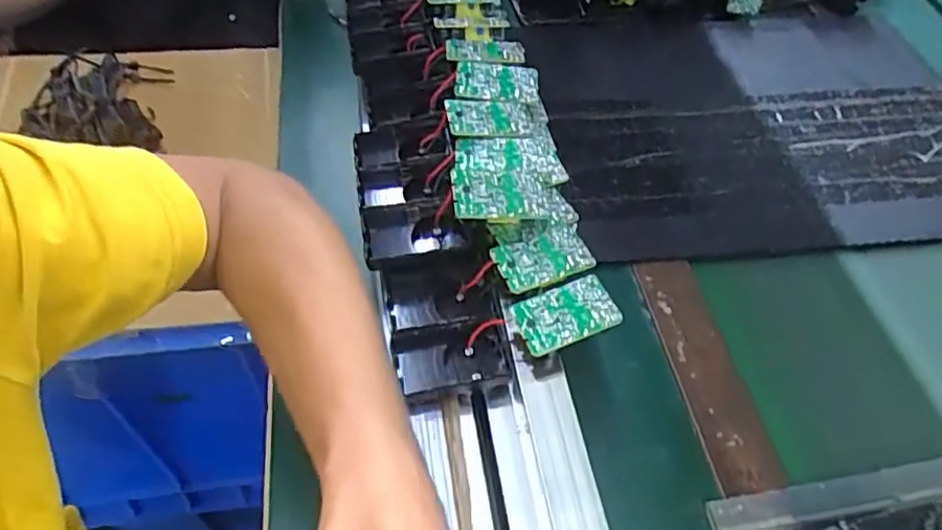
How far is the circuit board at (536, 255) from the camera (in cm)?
43.6
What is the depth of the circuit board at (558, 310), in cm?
41.1
